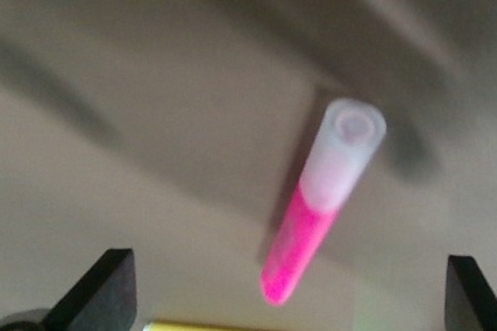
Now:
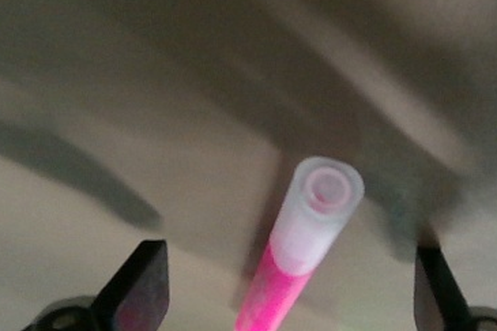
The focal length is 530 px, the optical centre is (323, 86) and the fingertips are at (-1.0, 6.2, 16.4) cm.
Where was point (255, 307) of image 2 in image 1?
[282, 249]
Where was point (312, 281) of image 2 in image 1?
[333, 228]
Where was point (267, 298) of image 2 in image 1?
[292, 242]
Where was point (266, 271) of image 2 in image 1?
[294, 211]
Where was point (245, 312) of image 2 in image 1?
[272, 257]
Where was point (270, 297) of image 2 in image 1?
[294, 241]
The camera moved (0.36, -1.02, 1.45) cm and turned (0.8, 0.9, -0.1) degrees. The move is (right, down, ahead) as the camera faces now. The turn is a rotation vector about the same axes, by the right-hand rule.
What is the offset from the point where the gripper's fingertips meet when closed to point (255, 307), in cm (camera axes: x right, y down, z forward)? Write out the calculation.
Match in image 1: (282, 249)
Lens distortion: small
Corrected for the turn = (282, 249) rotated by (-0.8, -0.9, 0.1) degrees = (273, 257)
Shift in y = 257 − 307 = -50 px
Pixels from centre = 257 − 86 = 171 px
Depth = (focal length × move down − pixels from centre × move ahead) / shift = (530 × (-1.02) − 171 × 1.45) / (-50) = (-540.6 − 247.95) / (-50) = -788.55 / (-50) = 15.8 cm
Right of the camera = (x − centre x) × depth / focal length = (255 − 323) × 15.8 / 530 = -2.0 cm
Down from the camera = (y − centre y) × depth / focal length = (307 − 86) × 15.8 / 530 = 6.6 cm
From the fingertips = (right, down, depth) − fingertips = (-2.0, 6.6, 15.8) − (-1.0, 6.2, 16.4) = (-1.0, 0.4, -0.6) cm
Is that point where the fingertips would close? yes
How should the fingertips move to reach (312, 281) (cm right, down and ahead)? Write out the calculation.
Match in image 1: (333, 228)
Lens distortion: small
Corrected for the turn = (333, 228) rotated by (-0.8, -0.9, 0.1) degrees = (324, 236)
Shift in y = 236 − 281 = -45 px
Pixels from centre = 236 − 86 = 150 px
Depth = (focal length × move down − pixels from centre × move ahead) / shift = (530 × (-1.02) − 150 × 1.45) / (-45) = (-540.6 − 217.5) / (-45) = -758.1 / (-45) = 16.8 cm
Right of the camera = (x − centre x) × depth / focal length = (312 − 323) × 16.8 / 530 = -0.3 cm
Down from the camera = (y − centre y) × depth / focal length = (281 − 86) × 16.8 / 530 = 6.2 cm
From the fingertips = (right, down, depth) − fingertips = (-0.3, 6.2, 16.8) − (-1.0, 6.2, 16.4) = (0.7, 0.0, 0.4) cm
Is that point where the fingertips would close? yes
